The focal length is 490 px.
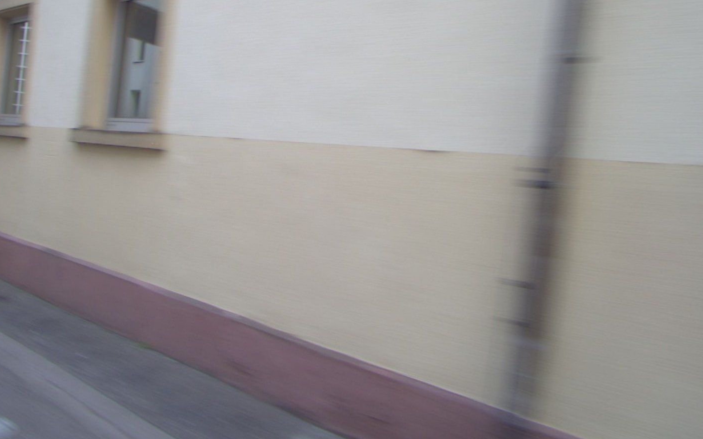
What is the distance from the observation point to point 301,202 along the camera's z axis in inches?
136

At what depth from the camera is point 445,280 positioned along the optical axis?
288 cm

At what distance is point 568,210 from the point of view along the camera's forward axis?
8.50 ft

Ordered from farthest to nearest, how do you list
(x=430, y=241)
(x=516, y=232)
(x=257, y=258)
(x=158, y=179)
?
(x=158, y=179) → (x=257, y=258) → (x=430, y=241) → (x=516, y=232)

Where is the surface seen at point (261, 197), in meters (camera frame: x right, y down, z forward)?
(-0.68, -0.16, 3.66)

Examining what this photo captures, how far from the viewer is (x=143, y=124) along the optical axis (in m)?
4.66

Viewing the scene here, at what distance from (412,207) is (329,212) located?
1.96 ft

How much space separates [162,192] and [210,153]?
0.67 m

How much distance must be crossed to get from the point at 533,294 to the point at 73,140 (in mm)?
4616

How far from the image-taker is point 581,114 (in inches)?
101

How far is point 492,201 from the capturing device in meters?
2.79

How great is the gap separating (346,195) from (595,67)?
1.55m

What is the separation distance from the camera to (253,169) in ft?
12.2

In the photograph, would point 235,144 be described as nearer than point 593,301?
No

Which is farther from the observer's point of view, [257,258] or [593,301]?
[257,258]

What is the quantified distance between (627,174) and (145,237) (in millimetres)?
3729

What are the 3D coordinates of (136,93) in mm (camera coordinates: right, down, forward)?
(-2457, -1386, 5420)

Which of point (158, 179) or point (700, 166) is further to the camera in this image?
point (158, 179)

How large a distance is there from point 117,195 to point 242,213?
5.46ft

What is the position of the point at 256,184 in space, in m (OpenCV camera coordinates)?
(-0.72, -0.26, 3.68)

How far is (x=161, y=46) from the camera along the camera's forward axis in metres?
4.25

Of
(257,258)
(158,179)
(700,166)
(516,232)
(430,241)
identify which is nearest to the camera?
(700,166)

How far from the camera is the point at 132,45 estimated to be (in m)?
5.28
